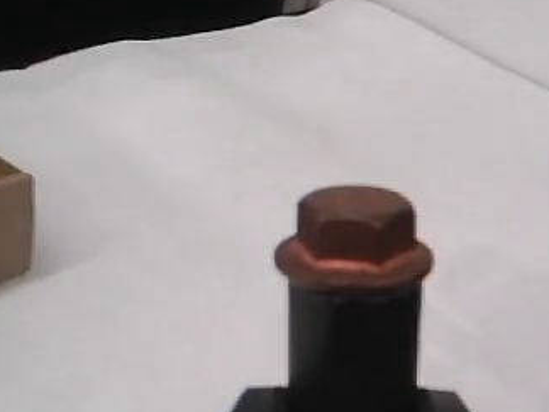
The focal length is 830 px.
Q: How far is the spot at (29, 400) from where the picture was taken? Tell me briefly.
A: About 300 mm from the camera.
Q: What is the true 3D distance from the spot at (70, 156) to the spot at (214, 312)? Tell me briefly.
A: Looks like 125 mm.
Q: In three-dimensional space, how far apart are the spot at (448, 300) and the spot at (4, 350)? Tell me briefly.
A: 197 mm or so.
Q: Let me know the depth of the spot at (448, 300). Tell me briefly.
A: Roughly 393 mm.
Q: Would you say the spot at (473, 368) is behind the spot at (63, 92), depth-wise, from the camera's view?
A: nope
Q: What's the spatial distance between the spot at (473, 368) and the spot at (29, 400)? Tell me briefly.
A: Just about 181 mm.
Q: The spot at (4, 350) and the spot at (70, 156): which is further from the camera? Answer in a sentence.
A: The spot at (70, 156) is further.
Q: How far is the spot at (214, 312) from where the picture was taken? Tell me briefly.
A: 355 mm, roughly.
